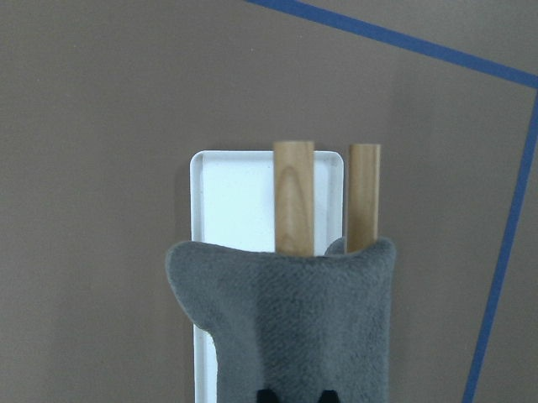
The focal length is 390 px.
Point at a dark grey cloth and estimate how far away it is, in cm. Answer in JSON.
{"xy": [298, 325], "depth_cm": 12.4}
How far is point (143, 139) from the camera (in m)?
0.257
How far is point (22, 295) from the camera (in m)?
0.253
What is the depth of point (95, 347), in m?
0.265
